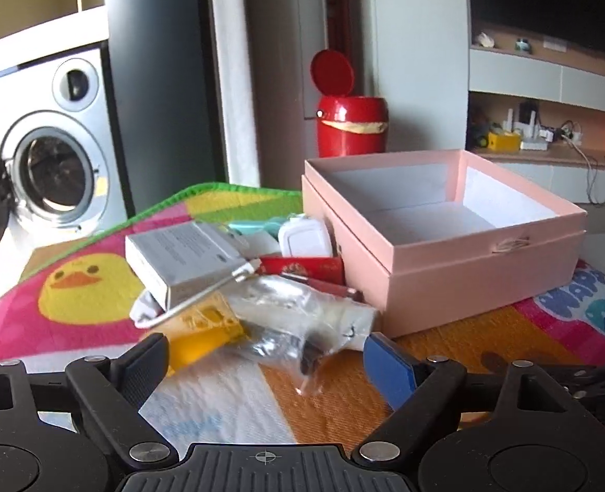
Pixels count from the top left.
the red bin distance from lens (centimeters) = 120.9
farther item, the spot at pixel (155,97) vs the spot at pixel (430,398) = spot at pixel (155,97)
estimated depth of the spot at pixel (375,236) (centimeters) = 24.1
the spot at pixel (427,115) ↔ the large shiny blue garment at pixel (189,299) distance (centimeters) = Large shiny blue garment not visible.
white carton position in the image = (184,262)
